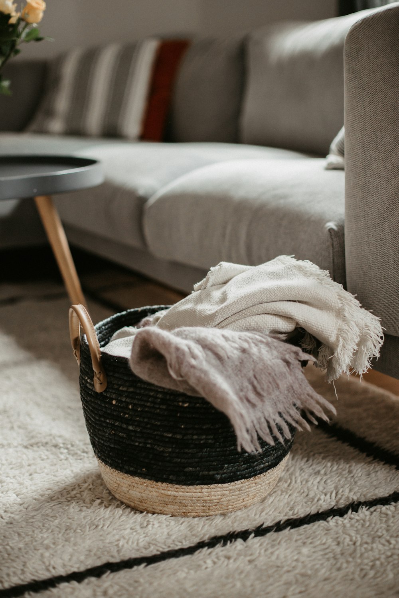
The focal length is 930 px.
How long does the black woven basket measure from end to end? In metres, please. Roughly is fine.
0.5 m
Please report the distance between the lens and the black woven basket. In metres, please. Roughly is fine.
1.7 m
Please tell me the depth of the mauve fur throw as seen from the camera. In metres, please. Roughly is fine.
1.6 m
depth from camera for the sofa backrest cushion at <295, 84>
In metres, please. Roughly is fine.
3.2 m
